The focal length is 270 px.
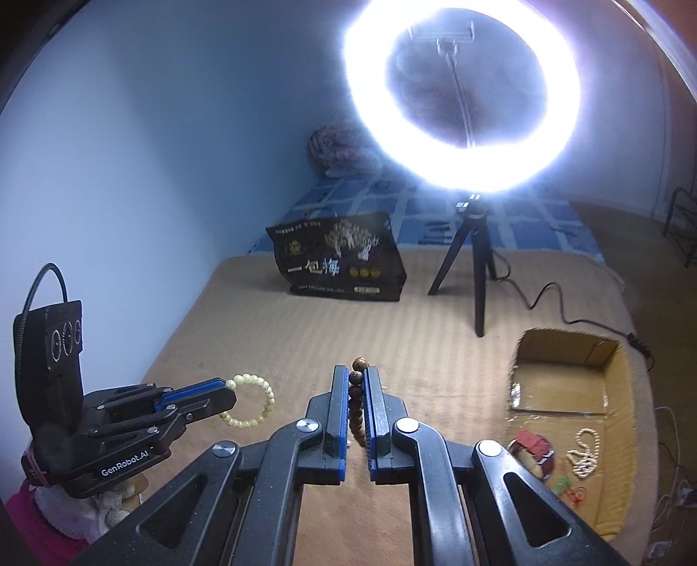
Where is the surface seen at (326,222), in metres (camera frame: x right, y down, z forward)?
(-0.038, -0.131, 0.425)

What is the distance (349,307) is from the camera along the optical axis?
0.481m

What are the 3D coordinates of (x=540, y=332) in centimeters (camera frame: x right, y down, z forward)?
(23.9, 3.8, 27.4)

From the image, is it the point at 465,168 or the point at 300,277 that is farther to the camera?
the point at 300,277

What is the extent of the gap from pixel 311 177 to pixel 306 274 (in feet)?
2.487

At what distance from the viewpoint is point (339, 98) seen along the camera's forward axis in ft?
3.585

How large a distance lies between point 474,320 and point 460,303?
0.145 feet

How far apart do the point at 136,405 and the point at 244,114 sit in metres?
0.898

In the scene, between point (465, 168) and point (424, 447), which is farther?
point (465, 168)

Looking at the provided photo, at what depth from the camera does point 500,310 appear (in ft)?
1.280

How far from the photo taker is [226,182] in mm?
679

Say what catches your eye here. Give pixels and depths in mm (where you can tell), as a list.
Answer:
- box [522,348]: 299 mm
- pearl necklace [585,453]

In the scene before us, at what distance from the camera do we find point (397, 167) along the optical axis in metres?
0.985

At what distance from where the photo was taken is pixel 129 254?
1.434 ft

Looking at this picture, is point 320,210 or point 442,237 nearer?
point 442,237

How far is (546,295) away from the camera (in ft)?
1.236

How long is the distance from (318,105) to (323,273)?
1075 millimetres

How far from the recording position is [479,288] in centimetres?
35.0
